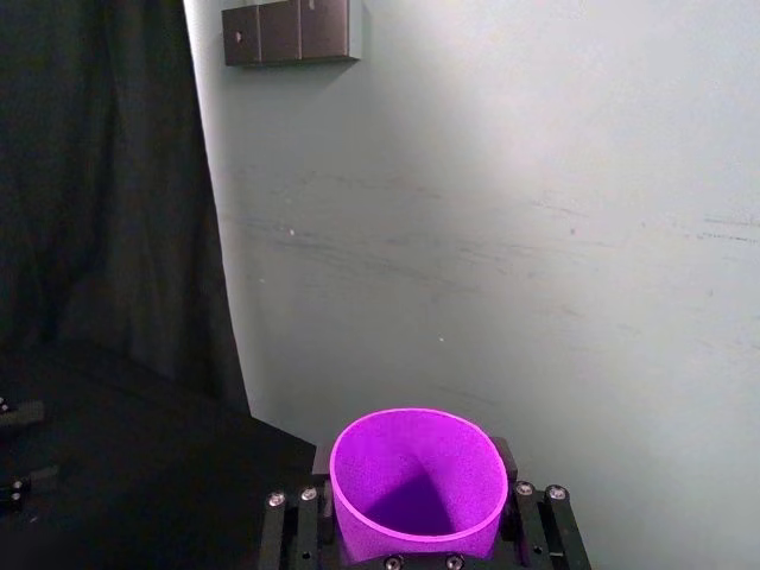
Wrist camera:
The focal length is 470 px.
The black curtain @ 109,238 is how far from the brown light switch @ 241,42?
16.8 in
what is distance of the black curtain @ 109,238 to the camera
33.7 in
